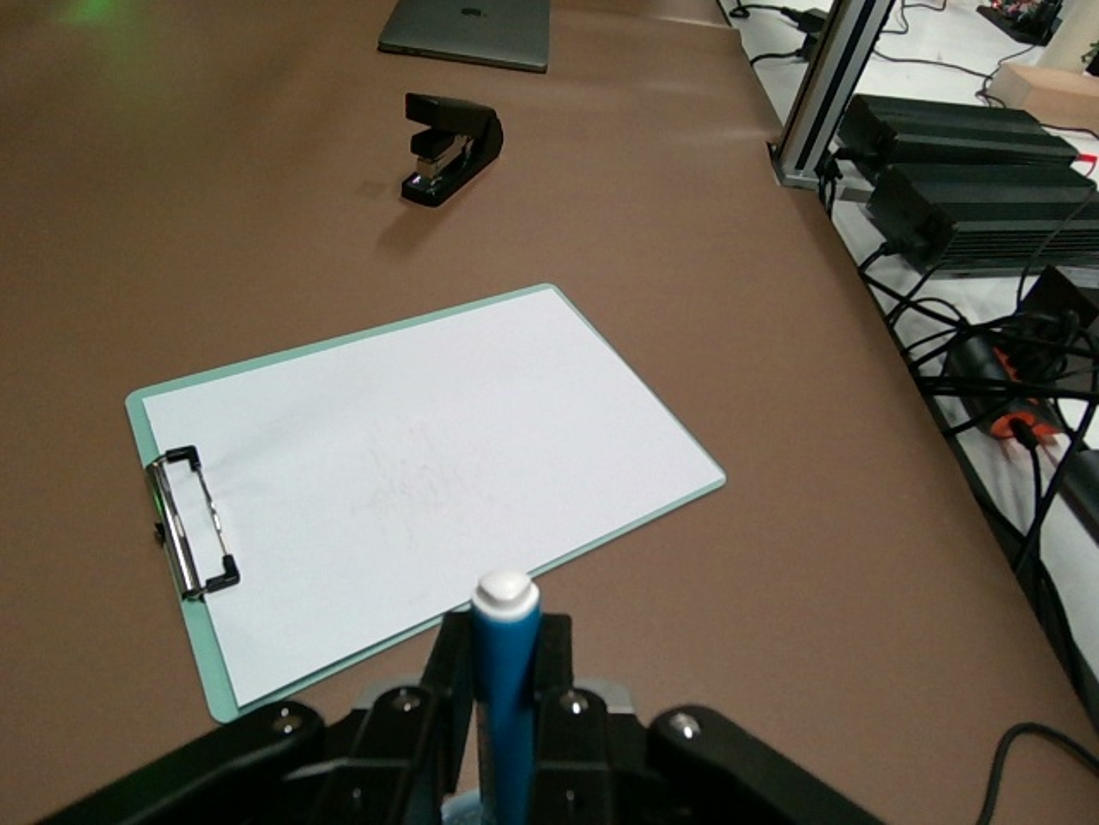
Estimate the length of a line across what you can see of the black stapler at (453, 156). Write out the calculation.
Real size ~ 8.3 cm
Edges: (451, 196), (456, 100)
Size in pixels = sqrt((456 - 451)**2 + (196 - 100)**2) = 96 px
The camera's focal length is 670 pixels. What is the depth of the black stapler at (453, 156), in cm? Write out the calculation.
Distance from the camera = focal length * real size / size in pixels = 670 * 8.3 / 96 = 57.9 cm
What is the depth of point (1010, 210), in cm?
64.2
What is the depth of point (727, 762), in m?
0.101
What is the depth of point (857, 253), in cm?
66.4
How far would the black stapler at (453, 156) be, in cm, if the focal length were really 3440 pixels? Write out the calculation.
Distance from the camera = focal length * real size / size in pixels = 3440 * 8.3 / 96 = 297.4 cm
